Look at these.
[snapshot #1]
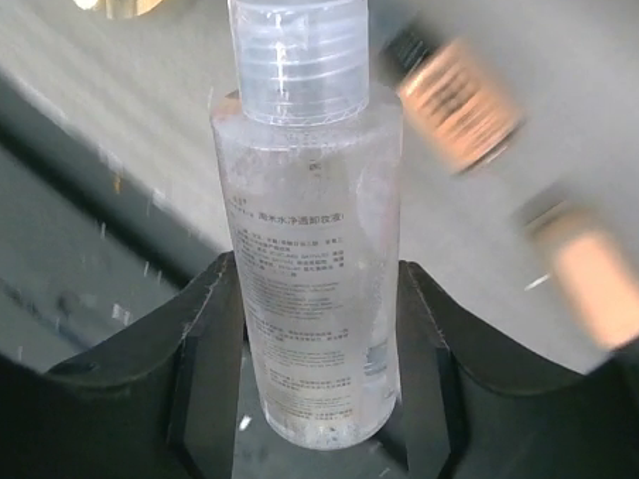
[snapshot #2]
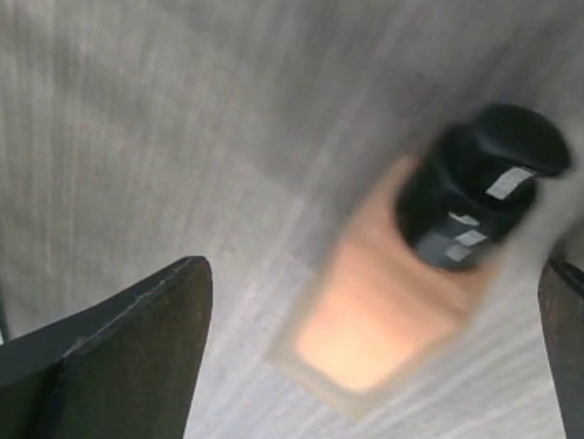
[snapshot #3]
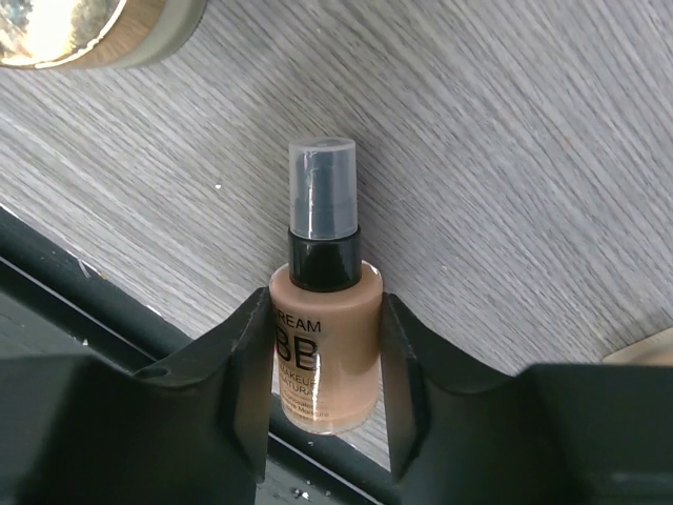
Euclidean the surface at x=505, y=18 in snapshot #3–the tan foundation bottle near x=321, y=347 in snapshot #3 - 11.0 cm
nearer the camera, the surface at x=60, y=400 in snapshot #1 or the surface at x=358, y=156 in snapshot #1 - The surface at x=60, y=400 in snapshot #1
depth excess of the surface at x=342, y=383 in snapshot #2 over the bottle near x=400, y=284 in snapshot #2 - 3.2 cm
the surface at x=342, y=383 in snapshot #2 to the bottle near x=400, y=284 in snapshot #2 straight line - 4.4 cm
